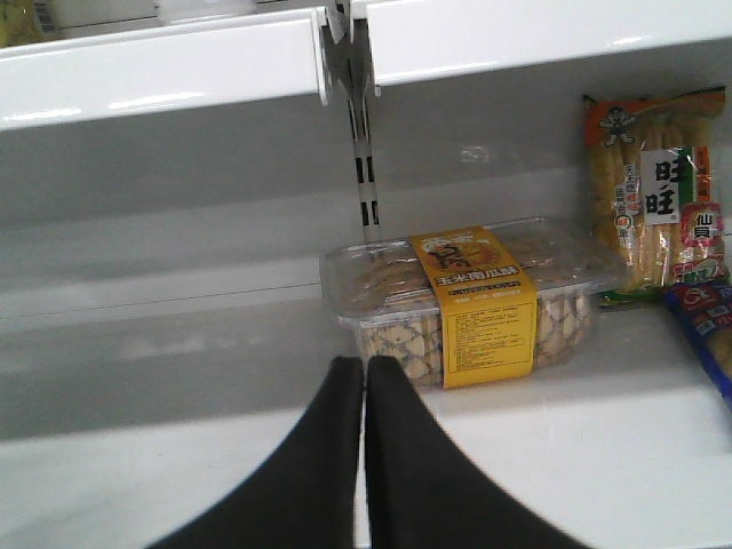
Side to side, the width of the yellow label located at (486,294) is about 7.2 centimeters.
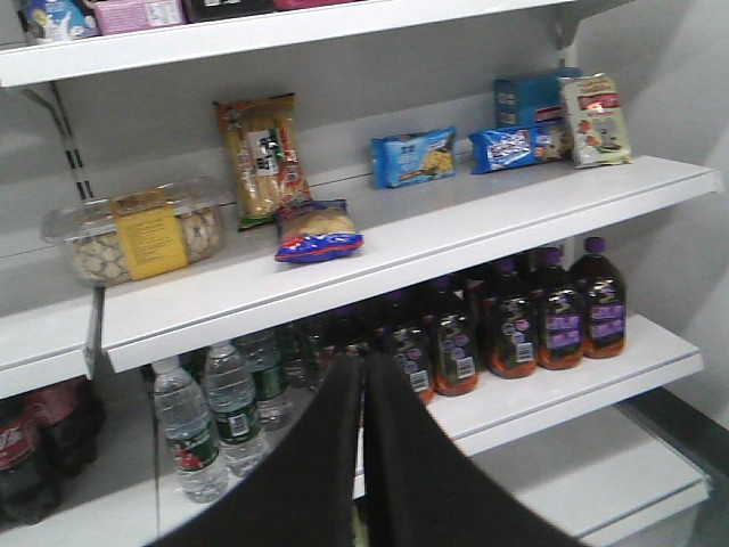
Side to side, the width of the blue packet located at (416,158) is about 8.7 centimeters.
